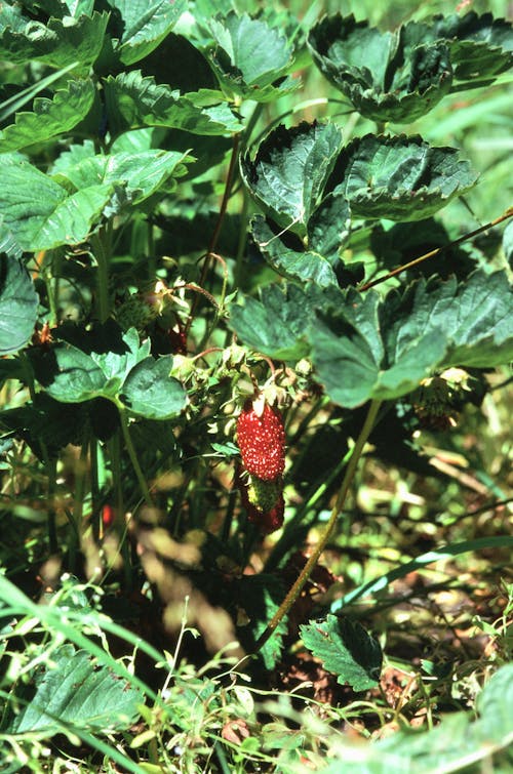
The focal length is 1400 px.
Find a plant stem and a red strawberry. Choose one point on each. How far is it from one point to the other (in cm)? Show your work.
Plant stem: at (329, 526), depth ~ 49.5 cm
Red strawberry: at (262, 441), depth ~ 49.2 cm
Offset across the image ~ 3.9 cm
Depth offset = 49.5 - 49.2 = 0.3 cm
Straight-line distance = sqrt(offset across the image**2 + depth offset**2) = sqrt(3.9**2 + 0.3**2) = 3.9 cm
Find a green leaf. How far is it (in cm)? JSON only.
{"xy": [382, 68], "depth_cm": 57.5}
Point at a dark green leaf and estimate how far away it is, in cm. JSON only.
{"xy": [399, 176], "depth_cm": 51.5}
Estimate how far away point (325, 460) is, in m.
0.62
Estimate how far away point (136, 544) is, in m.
0.57
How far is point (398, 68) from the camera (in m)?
0.57
